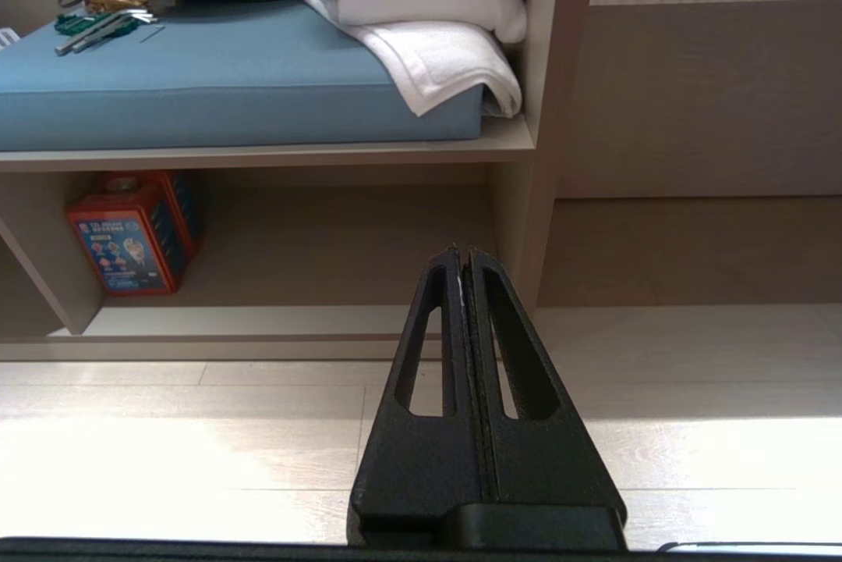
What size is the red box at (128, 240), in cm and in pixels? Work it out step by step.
Actual size ≈ 19.7 cm
Edges: (111, 192), (147, 293)
Apparent size = sqrt((147 - 111)^2 + (293 - 192)^2) = 107 px
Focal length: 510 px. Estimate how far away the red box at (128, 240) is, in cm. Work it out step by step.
Depth = focal length * actual size / apparent size = 510 * 19.7 / 107 = 93.9 cm
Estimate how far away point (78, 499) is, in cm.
76.5
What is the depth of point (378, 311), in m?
0.944
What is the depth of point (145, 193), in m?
0.917
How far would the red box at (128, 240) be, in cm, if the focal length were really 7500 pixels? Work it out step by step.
Depth = focal length * actual size / apparent size = 7500 * 19.7 / 107 = 1380.8 cm
